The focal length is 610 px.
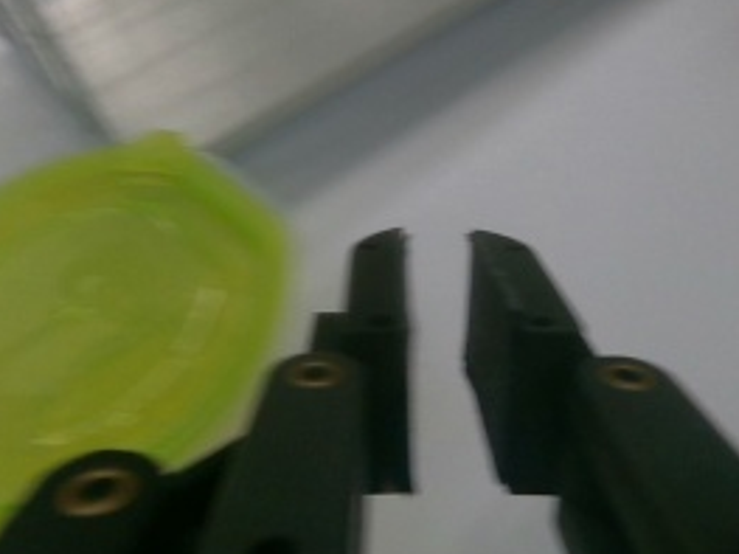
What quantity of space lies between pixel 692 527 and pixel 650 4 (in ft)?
1.05

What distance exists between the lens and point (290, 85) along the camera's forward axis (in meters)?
0.26

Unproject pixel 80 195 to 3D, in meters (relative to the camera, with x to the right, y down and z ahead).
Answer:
(-0.081, -0.023, 0.176)

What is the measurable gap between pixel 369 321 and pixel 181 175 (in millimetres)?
107

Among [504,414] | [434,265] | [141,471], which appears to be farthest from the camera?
[434,265]

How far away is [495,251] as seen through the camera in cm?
10.4

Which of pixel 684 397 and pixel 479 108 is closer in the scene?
pixel 684 397

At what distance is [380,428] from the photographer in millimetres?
87

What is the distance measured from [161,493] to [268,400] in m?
0.02

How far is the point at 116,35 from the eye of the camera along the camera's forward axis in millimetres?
296

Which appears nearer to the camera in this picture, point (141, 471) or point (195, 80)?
point (141, 471)

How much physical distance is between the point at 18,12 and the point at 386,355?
0.915ft

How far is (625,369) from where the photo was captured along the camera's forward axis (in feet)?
0.25

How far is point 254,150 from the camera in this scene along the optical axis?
26.3cm

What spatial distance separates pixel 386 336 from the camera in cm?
8.5

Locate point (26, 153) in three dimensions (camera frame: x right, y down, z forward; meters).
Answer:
(-0.148, -0.053, 0.271)

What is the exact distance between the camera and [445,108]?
270mm
